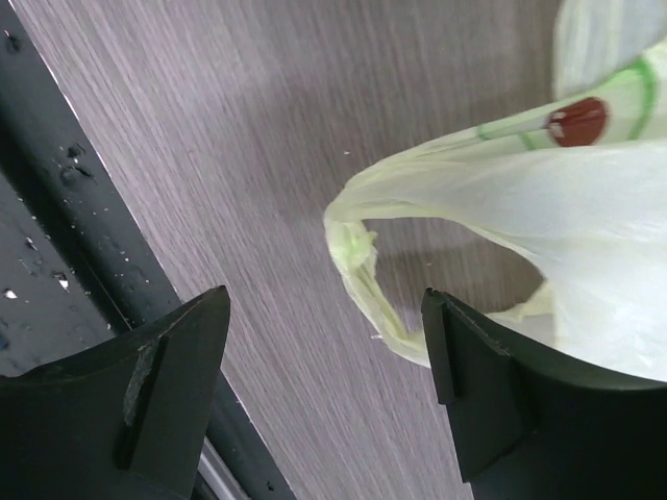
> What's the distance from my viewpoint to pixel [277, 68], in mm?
Its depth is about 170 millimeters.
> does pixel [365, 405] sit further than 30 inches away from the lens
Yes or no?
no
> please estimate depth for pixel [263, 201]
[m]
Estimated at 0.197 meters.
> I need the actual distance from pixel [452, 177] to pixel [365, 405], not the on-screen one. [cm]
Roughly 18.0 centimeters.
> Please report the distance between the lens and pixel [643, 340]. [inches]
About 6.4 inches from the camera.
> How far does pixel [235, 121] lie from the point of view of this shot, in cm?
Pixel [235, 121] sits about 17.8 centimeters away.
